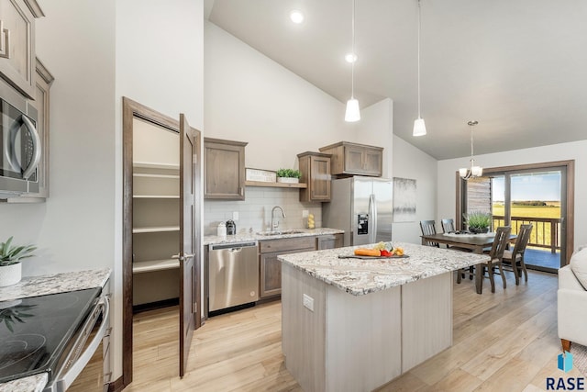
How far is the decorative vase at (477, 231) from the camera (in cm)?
463.3
